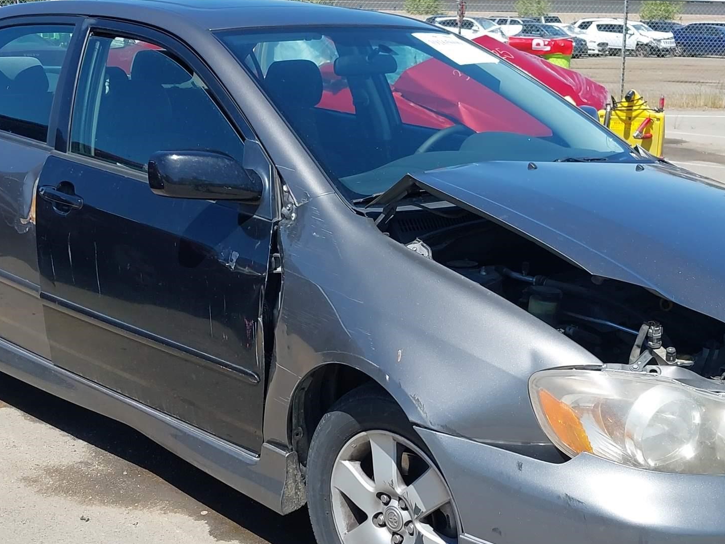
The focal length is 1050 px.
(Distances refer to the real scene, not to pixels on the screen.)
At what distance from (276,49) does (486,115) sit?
84 centimetres

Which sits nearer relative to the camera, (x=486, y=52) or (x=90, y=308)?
(x=90, y=308)

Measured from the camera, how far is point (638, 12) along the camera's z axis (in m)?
59.4

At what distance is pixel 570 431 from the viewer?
94.4 inches

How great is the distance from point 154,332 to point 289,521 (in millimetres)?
808

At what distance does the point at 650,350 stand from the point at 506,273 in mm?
532

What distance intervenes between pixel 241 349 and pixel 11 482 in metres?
1.35

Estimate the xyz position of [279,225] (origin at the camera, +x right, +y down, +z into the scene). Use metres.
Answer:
(-0.24, -0.14, 3.10)

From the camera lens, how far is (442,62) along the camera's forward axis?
409 centimetres

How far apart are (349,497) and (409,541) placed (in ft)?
0.76

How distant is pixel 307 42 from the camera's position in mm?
3720

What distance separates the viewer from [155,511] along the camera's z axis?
373 centimetres

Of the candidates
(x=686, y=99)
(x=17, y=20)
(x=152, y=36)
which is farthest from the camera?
(x=686, y=99)

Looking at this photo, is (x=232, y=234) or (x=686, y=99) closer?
(x=232, y=234)

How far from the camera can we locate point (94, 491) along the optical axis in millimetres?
3883

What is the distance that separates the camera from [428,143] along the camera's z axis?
3572 millimetres

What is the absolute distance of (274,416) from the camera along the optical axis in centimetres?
311

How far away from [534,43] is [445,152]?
14.8 meters

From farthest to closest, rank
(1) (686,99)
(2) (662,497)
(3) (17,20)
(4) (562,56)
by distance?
1. (1) (686,99)
2. (4) (562,56)
3. (3) (17,20)
4. (2) (662,497)

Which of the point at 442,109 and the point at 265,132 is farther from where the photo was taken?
the point at 442,109

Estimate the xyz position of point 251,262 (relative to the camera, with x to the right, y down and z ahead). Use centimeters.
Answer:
(-33, -3, 312)

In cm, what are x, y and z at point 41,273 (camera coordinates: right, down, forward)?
(-118, 0, 393)

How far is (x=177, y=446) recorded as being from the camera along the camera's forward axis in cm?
349
